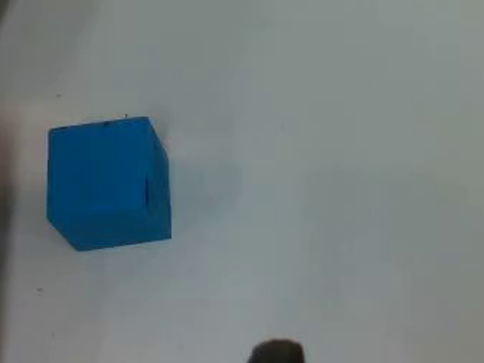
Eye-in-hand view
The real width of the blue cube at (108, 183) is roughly 2.6 inches.
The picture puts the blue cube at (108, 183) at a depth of 16.7 inches.
